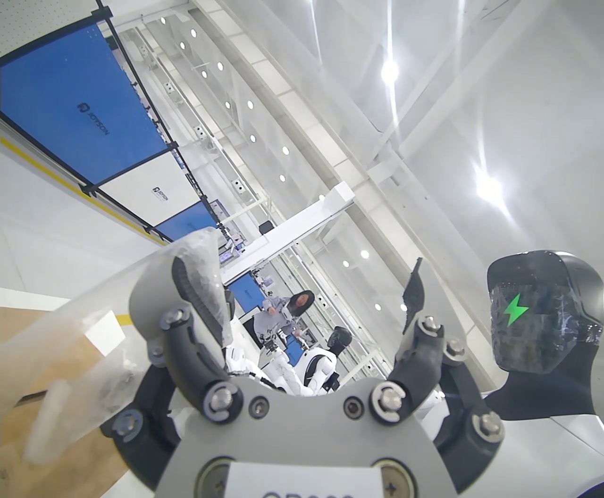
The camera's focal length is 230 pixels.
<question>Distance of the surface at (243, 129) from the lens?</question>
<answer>Depth: 7.28 m.</answer>
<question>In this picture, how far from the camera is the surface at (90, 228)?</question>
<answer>Approximately 2.01 m.</answer>
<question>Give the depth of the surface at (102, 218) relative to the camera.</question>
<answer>Maybe 2.32 m.</answer>
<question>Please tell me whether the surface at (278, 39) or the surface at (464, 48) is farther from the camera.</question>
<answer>The surface at (278, 39).</answer>
